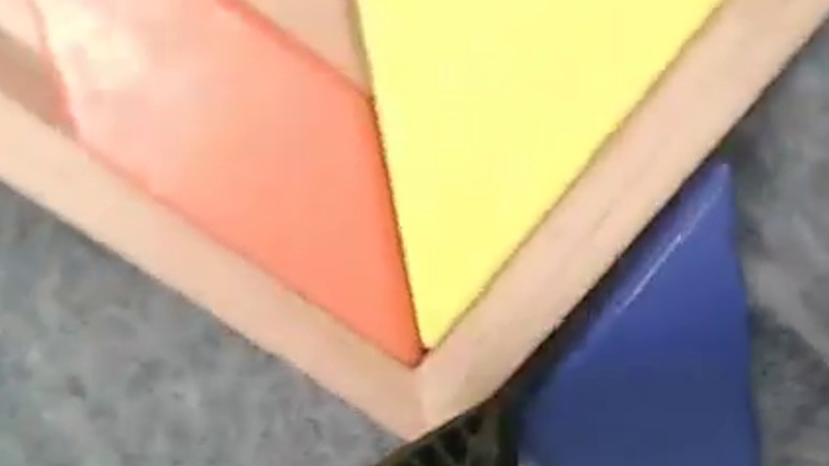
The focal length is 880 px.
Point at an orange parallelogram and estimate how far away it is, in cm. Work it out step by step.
Location: (207, 94)
Edges: (131, 179), (255, 11)
Size in the image = sqrt((255 - 131)^2 + (179 - 11)^2) = 209 px
Actual size ≈ 2.5 cm
Depth = focal length * actual size / size in the image = 880 * 2.5 / 209 = 10.5 cm
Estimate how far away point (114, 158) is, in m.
0.105
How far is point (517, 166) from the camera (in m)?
0.105
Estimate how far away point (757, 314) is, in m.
0.123
